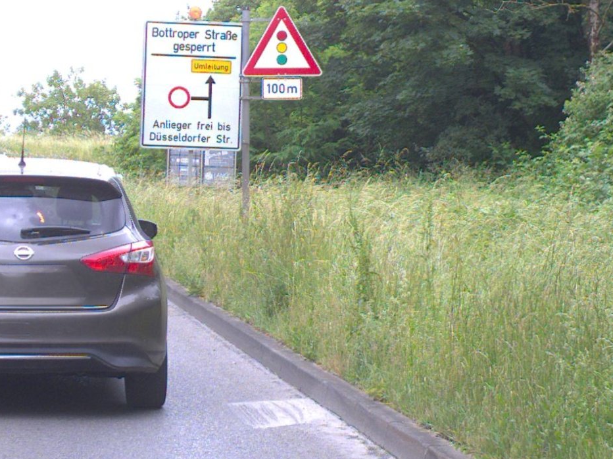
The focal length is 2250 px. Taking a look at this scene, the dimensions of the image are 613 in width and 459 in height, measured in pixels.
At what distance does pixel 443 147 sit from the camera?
142ft

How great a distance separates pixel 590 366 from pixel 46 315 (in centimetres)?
417

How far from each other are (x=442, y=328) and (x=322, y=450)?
98cm

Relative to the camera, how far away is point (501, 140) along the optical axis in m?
43.3

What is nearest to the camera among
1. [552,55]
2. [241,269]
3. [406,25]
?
[241,269]

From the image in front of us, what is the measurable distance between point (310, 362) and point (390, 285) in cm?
141

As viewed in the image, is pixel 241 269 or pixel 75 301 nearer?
pixel 75 301

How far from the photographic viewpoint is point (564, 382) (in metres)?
10.4

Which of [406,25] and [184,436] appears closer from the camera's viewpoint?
[184,436]

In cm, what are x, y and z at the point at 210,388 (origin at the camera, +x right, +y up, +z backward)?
(-65, -106, -1516)

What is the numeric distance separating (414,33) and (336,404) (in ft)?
96.3

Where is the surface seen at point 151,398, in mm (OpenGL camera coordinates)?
(-925, -1007, -13440)

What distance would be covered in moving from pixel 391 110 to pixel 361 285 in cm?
2893

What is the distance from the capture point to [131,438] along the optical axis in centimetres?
1249

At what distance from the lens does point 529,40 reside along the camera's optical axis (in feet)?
150

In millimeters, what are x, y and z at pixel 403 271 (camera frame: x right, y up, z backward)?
(632, -272, -14748)

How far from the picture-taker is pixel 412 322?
1365cm

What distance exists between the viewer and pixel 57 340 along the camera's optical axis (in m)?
12.8

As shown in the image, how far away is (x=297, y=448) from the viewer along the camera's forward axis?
12112mm

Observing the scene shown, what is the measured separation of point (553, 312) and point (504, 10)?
32.5m

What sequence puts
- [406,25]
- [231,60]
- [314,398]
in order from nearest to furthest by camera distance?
[314,398], [231,60], [406,25]

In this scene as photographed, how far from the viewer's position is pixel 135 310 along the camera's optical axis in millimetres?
13047

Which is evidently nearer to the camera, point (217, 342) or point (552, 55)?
point (217, 342)
